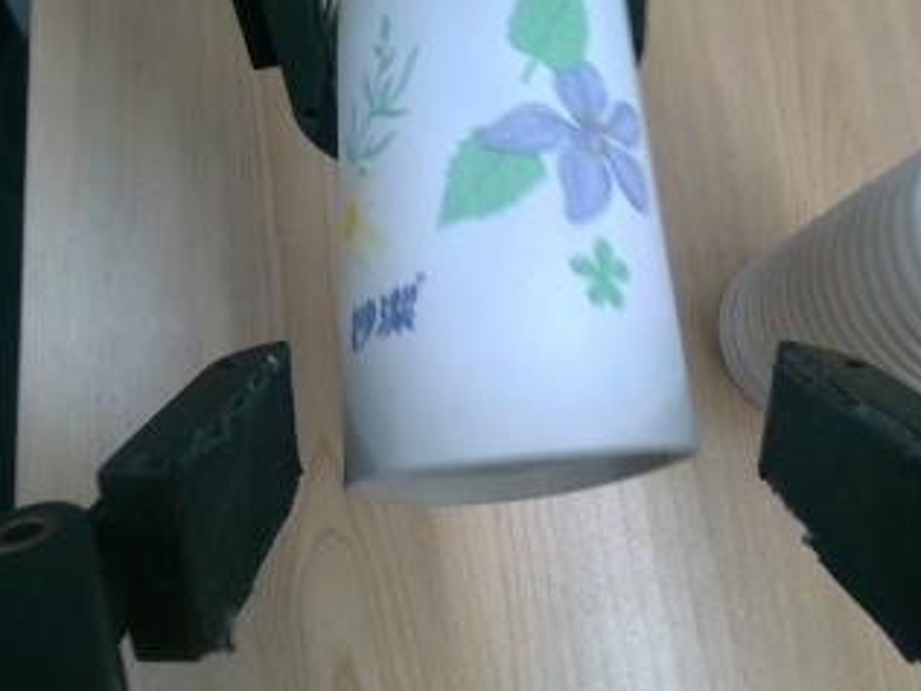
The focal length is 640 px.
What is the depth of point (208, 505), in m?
0.068
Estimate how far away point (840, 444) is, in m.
0.077
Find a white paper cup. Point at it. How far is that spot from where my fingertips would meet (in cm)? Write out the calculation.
Where the fingertips would meet: at (524, 377), depth: about 11.2 cm
White paper cup: at (514, 360), depth: about 8.0 cm
Ahead = object depth - fingertip depth = 8.0 - 11.2 = -3.2 cm
Right of the fingertips: about -0.4 cm
Down from the fingertips: about -0.4 cm
Distance = sqrt(ahead^2 + right^2 + down^2) = sqrt((-3.2)^2 + (-0.4)^2 + (-0.4)^2) = 3.2 cm
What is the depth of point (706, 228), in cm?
25.5
